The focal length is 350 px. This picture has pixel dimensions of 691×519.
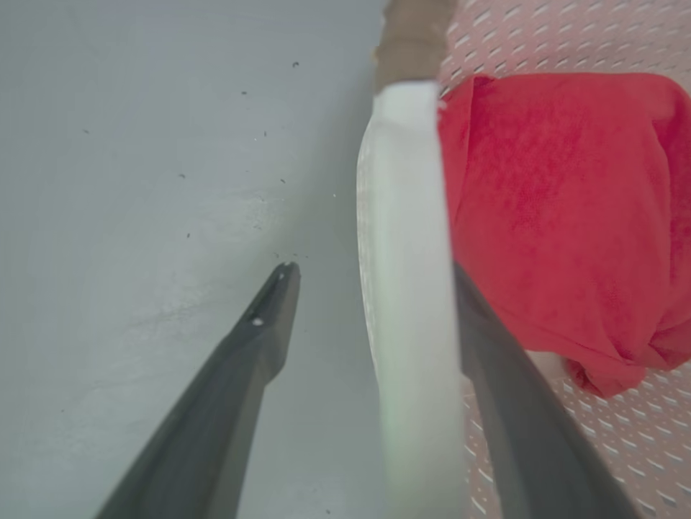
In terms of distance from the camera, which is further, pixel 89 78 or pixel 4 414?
pixel 4 414

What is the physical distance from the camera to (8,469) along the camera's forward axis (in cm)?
20.7

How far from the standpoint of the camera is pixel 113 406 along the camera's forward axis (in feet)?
0.669

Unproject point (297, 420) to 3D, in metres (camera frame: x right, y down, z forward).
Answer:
(-0.027, 0.093, 0.210)

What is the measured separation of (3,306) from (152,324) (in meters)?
0.063

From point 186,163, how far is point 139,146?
21 mm

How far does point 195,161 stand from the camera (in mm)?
182

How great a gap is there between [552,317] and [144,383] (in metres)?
0.220

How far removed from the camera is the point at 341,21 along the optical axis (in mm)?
171

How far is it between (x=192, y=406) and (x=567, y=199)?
18.2 centimetres

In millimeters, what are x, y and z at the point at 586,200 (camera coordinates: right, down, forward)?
(123, -30, 167)

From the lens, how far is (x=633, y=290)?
17.0 cm

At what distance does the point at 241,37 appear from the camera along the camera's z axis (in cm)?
16.8

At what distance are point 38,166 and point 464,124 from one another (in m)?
0.199

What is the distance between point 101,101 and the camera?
16.3 centimetres

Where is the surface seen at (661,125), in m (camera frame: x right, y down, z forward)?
(0.169, -0.072, 0.168)

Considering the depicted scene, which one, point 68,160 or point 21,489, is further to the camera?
point 21,489

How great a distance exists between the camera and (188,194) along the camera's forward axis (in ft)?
0.610

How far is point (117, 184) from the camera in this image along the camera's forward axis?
0.589 ft

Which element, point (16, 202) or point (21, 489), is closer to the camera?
point (16, 202)

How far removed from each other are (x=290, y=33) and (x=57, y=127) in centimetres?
11.3
